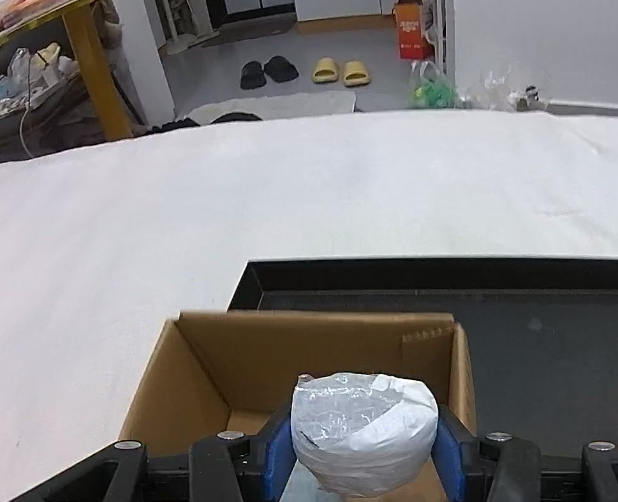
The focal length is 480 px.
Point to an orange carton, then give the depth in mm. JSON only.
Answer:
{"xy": [413, 31], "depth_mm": 1846}

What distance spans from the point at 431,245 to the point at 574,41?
124.6 centimetres

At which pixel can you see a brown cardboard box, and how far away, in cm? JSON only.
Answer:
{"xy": [200, 390], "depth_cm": 25.0}

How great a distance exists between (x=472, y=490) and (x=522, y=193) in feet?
1.287

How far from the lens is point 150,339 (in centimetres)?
36.9

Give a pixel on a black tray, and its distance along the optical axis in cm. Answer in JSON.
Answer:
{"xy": [609, 339], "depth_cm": 27.6}

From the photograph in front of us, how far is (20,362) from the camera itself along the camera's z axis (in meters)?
0.380

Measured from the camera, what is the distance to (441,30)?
1494 mm

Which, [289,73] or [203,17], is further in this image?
[203,17]

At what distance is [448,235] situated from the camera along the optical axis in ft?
1.312

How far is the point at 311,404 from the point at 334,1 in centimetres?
262.4

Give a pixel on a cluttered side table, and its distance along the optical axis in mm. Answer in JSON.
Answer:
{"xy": [90, 61], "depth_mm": 1011}

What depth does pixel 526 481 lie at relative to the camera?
7.4 cm

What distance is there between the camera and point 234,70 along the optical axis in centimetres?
220.0

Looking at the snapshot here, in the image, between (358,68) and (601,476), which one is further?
(358,68)

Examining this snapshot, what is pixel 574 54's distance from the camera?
1225 mm

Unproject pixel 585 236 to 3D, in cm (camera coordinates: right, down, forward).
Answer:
(24.0, -1.8, 36.8)

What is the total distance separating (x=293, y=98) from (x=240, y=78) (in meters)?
0.494

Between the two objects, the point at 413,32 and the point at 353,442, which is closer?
the point at 353,442

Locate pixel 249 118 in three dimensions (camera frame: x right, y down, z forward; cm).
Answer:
(-16.4, -36.0, 125.6)

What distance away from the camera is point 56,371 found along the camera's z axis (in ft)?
1.192
